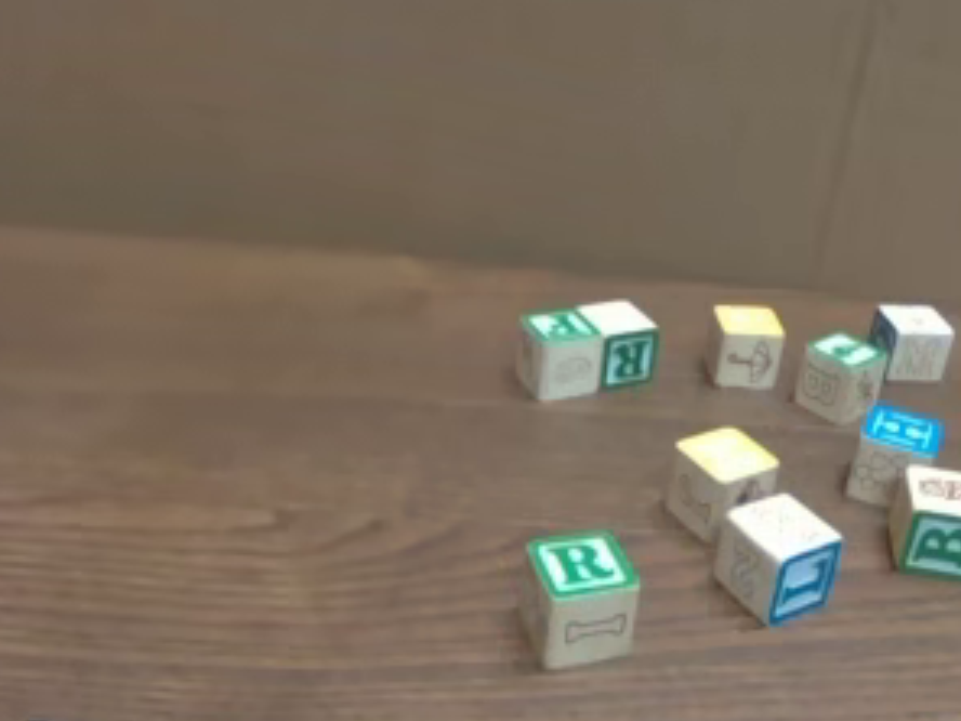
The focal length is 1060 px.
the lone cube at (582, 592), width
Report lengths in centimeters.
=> My estimate is 3.5cm.
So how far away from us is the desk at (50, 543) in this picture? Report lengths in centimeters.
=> I'd say 36.3cm.
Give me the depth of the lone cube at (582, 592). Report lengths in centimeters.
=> Roughly 32.4cm from the viewpoint.
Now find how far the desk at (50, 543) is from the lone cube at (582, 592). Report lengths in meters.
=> ~0.189m
